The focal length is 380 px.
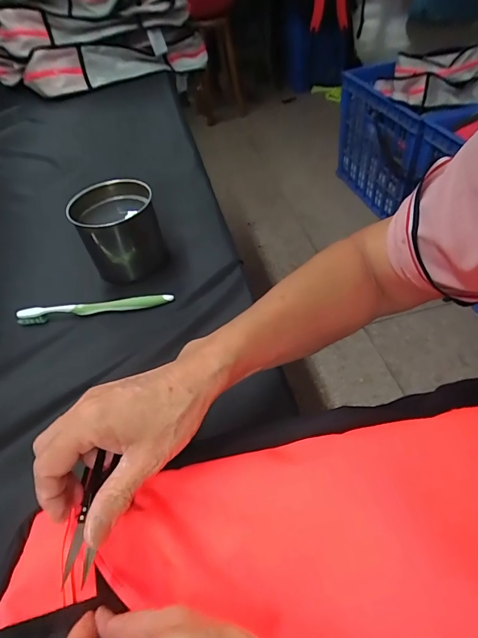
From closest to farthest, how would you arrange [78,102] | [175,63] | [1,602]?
1. [1,602]
2. [78,102]
3. [175,63]

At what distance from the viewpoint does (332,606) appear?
237 millimetres

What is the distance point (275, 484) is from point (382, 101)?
188.4 cm

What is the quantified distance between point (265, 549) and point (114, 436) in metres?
0.12

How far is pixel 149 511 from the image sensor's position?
273 millimetres

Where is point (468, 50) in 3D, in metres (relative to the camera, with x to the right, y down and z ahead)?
(0.894, -1.043, 1.495)

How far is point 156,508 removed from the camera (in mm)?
274

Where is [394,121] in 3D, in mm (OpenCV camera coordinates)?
(632, -803, 1563)

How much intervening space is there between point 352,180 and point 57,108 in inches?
56.28

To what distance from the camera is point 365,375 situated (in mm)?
1265

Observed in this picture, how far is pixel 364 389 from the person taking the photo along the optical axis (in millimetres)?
1263

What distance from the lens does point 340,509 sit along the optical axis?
26.1 cm

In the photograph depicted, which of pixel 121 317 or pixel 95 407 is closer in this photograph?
pixel 95 407

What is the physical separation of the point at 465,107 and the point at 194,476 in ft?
5.50

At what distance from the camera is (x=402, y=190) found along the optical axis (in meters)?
1.61

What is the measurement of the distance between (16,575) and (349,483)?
0.754 feet

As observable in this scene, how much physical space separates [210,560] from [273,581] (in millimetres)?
43

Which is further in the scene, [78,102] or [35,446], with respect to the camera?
[78,102]

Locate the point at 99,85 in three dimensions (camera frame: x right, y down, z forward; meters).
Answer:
(-0.439, -0.736, 1.210)

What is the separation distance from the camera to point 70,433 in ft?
0.79

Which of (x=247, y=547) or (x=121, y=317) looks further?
(x=121, y=317)

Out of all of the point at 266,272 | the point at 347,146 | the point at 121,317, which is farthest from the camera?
the point at 347,146

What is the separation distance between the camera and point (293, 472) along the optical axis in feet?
0.92
